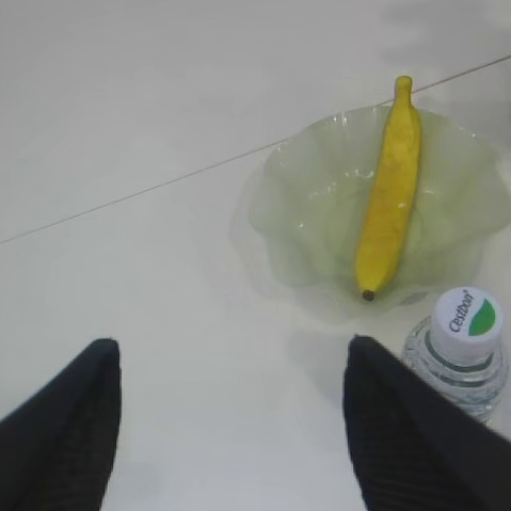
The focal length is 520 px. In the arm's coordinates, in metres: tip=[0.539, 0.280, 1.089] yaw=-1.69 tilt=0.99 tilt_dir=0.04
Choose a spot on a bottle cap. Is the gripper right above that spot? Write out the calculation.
Bottle cap: pixel (468, 316)
Spot straight below the gripper: below the image
Offset right in the image ≈ 0.087 m
Offset up in the image ≈ 0.074 m
Image right, in the arm's axes = (cos(yaw), sin(yaw)) = (cos(-1.69), sin(-1.69)) = (-0.119, -0.993)
Image up, in the arm's axes = (-sin(yaw), cos(yaw)) = (0.993, -0.119)
Move = offset right × image right + offset up × image up = 0.087 × (-0.119, -0.993) + 0.074 × (0.993, -0.119) = (0.063, -0.095) m
Goal = tip + move = (0.539, 0.280) + (0.063, -0.095) = (0.602, 0.185) m
Distance to move = √(0.063² + (-0.095)²) = 0.114 m
Lined up (within 0.02 m)? 0.114 ≥ 0.02, so no
